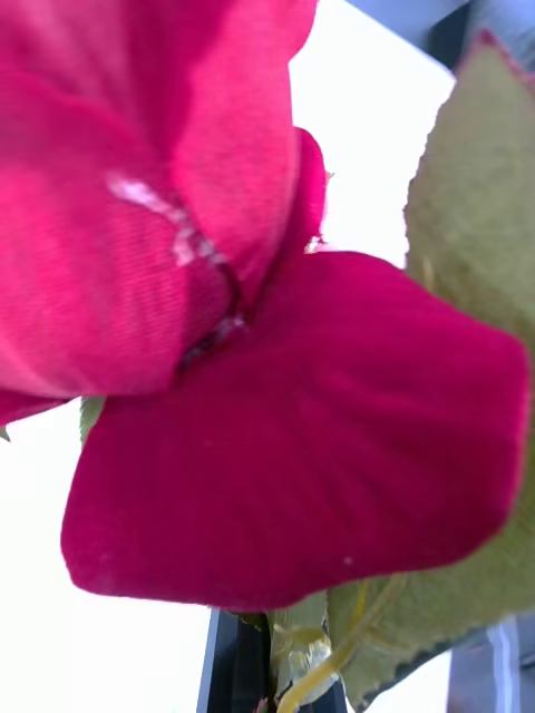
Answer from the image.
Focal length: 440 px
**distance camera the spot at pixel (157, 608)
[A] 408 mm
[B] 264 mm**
[B] 264 mm

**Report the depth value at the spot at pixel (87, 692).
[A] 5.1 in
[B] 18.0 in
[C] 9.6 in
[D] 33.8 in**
[C] 9.6 in

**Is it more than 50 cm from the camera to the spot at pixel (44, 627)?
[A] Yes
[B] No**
[B] No

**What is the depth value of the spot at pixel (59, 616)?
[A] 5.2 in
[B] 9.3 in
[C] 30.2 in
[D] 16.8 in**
[B] 9.3 in

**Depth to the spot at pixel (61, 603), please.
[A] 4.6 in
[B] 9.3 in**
[B] 9.3 in

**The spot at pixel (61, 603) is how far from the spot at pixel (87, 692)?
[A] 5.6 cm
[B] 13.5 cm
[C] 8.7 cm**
[A] 5.6 cm

